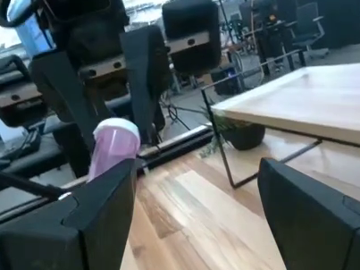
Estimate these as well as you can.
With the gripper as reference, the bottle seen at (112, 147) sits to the left.
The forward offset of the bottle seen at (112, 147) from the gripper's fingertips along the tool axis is 4.5 cm.
